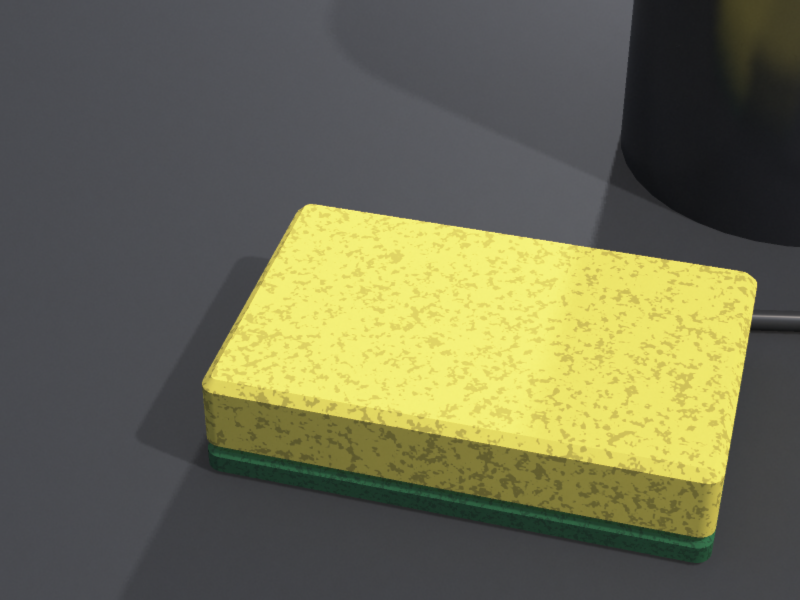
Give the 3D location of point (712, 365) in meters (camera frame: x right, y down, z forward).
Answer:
(0.063, 0.013, 0.338)

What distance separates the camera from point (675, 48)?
15.78 inches

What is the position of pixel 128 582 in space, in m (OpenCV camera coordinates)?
(-0.052, 0.054, 0.324)

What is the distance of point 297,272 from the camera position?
0.363 metres

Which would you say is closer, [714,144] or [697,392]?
[697,392]

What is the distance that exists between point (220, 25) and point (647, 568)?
0.787 feet

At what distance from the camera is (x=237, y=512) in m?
0.339

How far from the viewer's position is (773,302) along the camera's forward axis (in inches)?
15.51

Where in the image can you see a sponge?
(487,379)

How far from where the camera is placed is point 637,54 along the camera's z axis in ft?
1.378

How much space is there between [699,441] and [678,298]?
0.146 ft

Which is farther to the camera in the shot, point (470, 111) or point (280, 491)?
point (470, 111)

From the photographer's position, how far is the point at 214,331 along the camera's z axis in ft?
1.263

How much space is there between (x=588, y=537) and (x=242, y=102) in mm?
186

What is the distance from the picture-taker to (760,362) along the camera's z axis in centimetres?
37.7

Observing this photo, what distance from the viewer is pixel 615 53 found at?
48.6cm

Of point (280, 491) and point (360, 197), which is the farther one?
point (360, 197)

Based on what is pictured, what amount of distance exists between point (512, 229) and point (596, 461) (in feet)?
0.361
